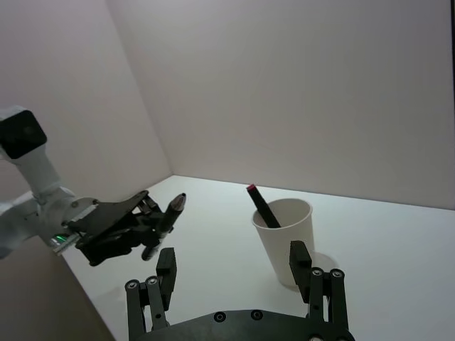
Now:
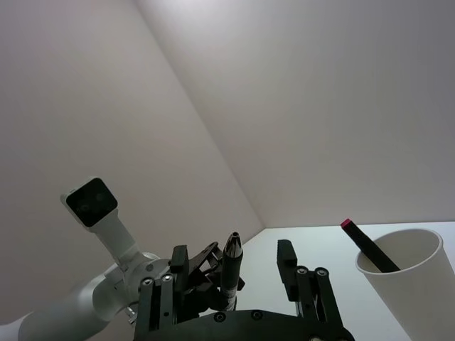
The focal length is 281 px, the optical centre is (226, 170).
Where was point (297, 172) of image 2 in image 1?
[214, 131]
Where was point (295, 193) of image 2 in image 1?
[208, 149]
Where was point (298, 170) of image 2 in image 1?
[216, 129]
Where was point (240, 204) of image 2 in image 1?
[153, 149]
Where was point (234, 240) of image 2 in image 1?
[182, 199]
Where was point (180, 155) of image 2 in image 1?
[98, 87]
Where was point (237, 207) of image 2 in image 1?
[150, 151]
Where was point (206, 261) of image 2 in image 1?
[138, 206]
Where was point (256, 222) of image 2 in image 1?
[165, 168]
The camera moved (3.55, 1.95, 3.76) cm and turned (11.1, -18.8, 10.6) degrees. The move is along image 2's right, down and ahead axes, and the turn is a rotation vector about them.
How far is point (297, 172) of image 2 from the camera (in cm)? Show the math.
Same point in image 1: (214, 131)
Lens distortion: small
Corrected for the turn = (214, 131) rotated by (-11.1, 18.8, -10.6) degrees = (306, 180)
Shift in x = 306 − 297 = 9 px, too small to triangulate
Depth ≈ 77.6 cm
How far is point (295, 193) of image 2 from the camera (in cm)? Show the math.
Same point in image 1: (208, 149)
Lens distortion: small
Corrected for the turn = (208, 149) rotated by (-11.1, 18.8, -10.6) degrees = (303, 199)
Shift in x = 303 − 295 = 8 px, too small to triangulate
Depth ≈ 82.7 cm
